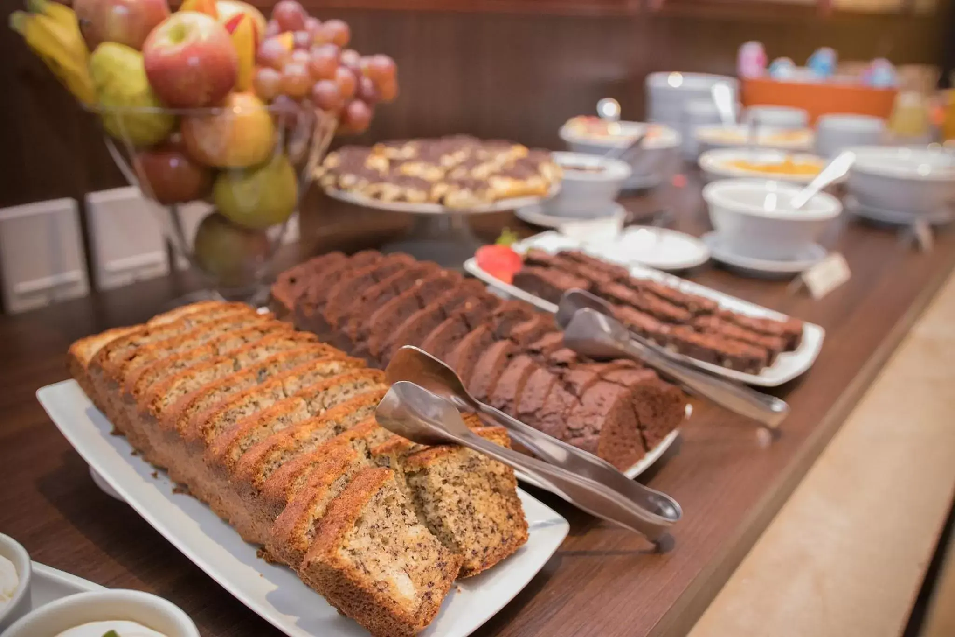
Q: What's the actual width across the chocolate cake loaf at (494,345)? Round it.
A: approx. 12 cm
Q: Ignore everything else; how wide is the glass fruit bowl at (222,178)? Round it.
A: approx. 19 cm
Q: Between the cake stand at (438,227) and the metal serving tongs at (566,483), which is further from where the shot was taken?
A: the cake stand
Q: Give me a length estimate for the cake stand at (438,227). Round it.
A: approx. 24 cm
